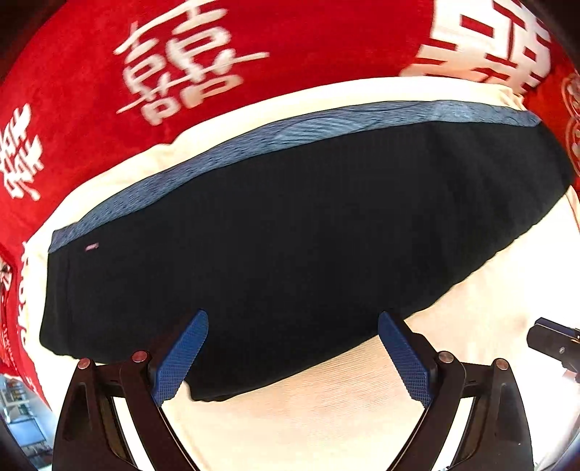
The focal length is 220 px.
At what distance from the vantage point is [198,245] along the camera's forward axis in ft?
0.53

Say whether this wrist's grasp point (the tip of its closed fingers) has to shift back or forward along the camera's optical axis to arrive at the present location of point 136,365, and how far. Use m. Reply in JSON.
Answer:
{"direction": "back", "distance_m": 0.071}

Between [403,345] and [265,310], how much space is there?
0.302 ft

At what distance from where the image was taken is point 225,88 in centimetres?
19.3

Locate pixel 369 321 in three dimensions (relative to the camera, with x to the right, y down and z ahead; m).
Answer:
(0.050, 0.049, 0.135)

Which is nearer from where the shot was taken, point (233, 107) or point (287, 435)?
point (287, 435)

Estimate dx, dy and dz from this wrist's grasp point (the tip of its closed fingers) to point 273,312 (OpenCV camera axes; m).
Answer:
(-0.012, 0.009, 0.015)

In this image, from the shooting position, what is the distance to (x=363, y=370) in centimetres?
13.9

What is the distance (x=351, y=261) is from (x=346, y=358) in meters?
0.07

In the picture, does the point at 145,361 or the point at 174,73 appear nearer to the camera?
the point at 145,361

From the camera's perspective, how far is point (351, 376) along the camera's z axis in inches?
5.47

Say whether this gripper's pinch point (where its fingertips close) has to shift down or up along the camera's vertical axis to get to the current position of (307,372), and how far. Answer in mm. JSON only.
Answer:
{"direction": "down", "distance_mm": 57}

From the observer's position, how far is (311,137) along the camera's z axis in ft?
0.56

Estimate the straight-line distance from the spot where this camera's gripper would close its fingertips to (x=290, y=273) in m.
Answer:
0.03

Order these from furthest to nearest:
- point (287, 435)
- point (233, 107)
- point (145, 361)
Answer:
point (233, 107)
point (287, 435)
point (145, 361)

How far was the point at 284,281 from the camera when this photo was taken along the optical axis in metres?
0.15

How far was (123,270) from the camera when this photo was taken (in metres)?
0.17

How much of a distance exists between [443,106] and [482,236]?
0.15 m

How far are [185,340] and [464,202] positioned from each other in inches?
8.26

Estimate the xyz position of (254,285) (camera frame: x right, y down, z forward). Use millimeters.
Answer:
(-26, 27, 152)

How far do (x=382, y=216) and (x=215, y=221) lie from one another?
4.89 inches

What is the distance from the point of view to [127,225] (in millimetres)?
182

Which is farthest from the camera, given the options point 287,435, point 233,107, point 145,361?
point 233,107

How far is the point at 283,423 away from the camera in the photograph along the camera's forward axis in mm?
134

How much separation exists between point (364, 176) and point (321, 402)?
0.17 metres

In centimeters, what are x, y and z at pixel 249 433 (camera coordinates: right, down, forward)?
(-3.5, 15.4, 13.4)
